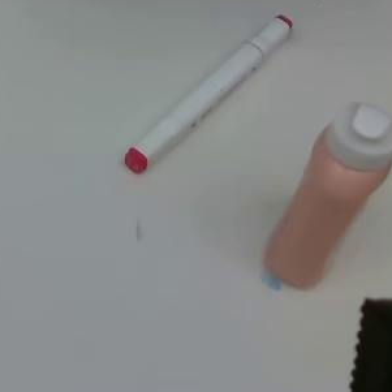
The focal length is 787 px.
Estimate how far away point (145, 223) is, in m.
0.43
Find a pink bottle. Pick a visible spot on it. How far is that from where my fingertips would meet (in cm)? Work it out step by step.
Where the fingertips would meet: at (102, 330), depth ≈ 12.4 cm
Pink bottle: at (328, 202), depth ≈ 35.5 cm
Forward = object depth - fingertip depth = 35.5 - 12.4 = 23.1 cm
Right of the fingertips ≈ 10.7 cm
Down from the fingertips ≈ -0.1 cm
Total distance = √(forward² + right² + down²) = √(23.1² + 10.7² + (-0.1)²) = 25.5 cm
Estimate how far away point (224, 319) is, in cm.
41.3
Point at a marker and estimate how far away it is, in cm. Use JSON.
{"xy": [210, 94], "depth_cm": 46.3}
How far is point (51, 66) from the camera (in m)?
0.47
